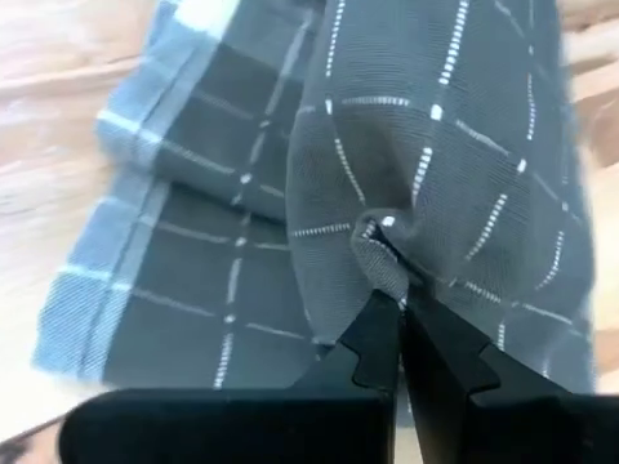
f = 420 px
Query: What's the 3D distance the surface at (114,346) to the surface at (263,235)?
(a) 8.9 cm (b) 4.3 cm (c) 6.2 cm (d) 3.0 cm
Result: c
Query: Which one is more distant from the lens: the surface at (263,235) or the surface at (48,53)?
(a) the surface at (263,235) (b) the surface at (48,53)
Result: b
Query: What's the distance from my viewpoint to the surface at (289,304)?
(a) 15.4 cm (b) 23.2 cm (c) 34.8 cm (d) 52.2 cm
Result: a
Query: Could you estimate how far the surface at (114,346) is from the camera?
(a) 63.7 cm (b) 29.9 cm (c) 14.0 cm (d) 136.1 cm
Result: c
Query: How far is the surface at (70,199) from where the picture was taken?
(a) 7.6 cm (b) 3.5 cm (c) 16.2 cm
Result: c
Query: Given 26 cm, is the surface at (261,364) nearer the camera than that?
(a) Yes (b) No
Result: a
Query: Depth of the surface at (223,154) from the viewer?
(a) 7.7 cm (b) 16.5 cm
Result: b
